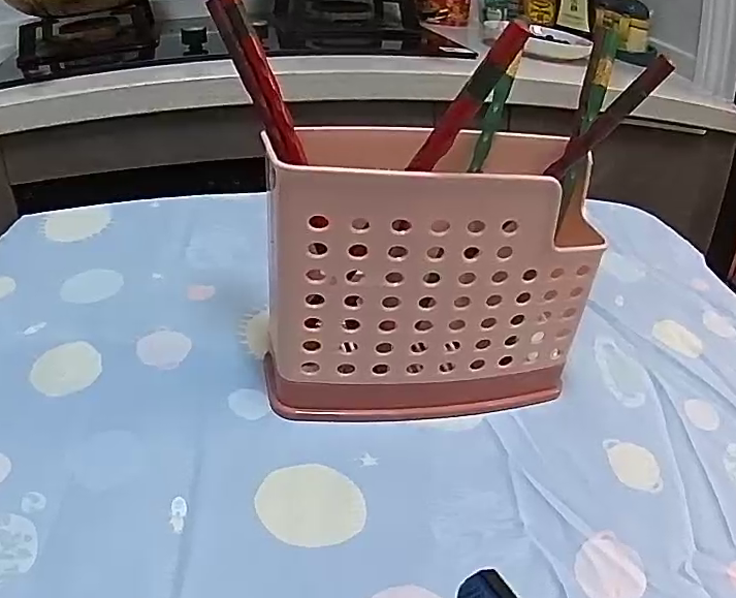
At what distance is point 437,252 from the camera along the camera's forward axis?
307 millimetres

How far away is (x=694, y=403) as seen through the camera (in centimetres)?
39.6

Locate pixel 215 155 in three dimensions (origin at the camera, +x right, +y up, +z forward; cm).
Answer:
(-19.5, 19.4, 81.8)

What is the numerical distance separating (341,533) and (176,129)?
64.3 cm

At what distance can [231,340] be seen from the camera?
1.295ft

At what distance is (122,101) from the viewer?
2.407 ft

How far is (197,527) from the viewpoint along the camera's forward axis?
0.274 m

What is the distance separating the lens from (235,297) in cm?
43.5

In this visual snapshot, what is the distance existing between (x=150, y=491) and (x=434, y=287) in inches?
6.78

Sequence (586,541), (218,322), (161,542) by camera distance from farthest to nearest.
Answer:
(218,322), (586,541), (161,542)

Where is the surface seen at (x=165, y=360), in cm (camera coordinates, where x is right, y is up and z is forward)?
(-12.2, -3.7, 37.1)

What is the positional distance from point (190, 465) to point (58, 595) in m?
0.097

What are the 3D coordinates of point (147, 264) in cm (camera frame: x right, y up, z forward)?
(-16.5, 2.8, 46.1)

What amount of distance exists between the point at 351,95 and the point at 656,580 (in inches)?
27.15

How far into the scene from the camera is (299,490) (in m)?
0.302

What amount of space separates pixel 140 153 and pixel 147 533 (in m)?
0.633

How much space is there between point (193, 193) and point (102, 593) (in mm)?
678

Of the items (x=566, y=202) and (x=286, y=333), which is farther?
(x=566, y=202)

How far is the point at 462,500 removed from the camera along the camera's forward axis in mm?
309

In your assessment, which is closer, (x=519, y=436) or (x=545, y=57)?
(x=519, y=436)

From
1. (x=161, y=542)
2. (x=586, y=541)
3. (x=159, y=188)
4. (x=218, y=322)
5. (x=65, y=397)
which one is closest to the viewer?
(x=161, y=542)

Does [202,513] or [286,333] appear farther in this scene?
[286,333]

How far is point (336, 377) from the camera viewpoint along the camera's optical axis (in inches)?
13.24
